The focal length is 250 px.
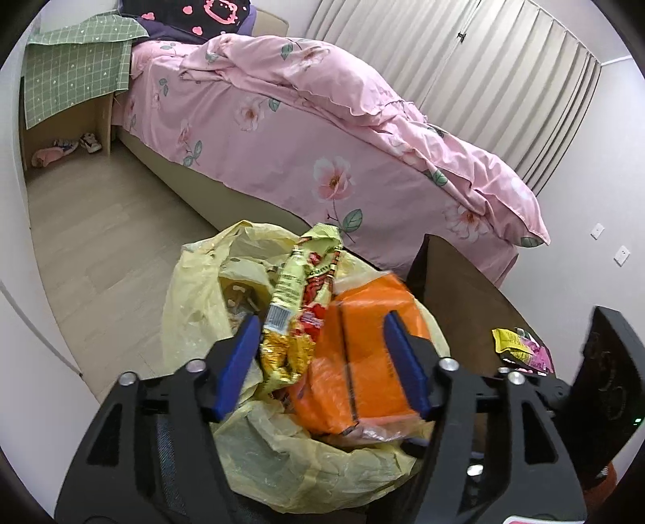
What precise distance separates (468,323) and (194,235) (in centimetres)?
88.9

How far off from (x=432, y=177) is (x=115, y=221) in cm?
107.0

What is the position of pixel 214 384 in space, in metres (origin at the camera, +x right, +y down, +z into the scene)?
(-0.035, 0.043, 0.069)

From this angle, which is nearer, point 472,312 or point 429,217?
point 472,312

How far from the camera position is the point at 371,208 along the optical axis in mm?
549

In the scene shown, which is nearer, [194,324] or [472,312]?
[194,324]

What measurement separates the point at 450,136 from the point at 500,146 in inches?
71.65

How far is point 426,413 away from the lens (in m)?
0.064

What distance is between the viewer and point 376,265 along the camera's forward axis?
0.608 metres

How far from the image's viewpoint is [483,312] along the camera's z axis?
1.055 ft

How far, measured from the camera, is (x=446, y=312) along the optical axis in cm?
28.1

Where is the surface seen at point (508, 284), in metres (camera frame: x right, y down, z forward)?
(1.399, 0.205, 1.441)

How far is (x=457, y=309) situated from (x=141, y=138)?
4.281 feet

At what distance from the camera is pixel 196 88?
601mm

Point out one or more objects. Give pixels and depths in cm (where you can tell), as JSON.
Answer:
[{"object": "pale yellow plastic trash bag", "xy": [202, 298], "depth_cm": 14.5}, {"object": "yellow-red noodle wrapper", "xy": [298, 290]}, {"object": "pink floral cover", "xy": [323, 132], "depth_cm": 51.9}, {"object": "orange packet", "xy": [371, 355]}, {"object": "brown table", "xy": [460, 290], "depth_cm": 32.4}]

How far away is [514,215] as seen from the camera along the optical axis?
39.1cm

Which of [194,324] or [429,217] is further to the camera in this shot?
[429,217]

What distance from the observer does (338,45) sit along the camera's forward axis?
1.749 m
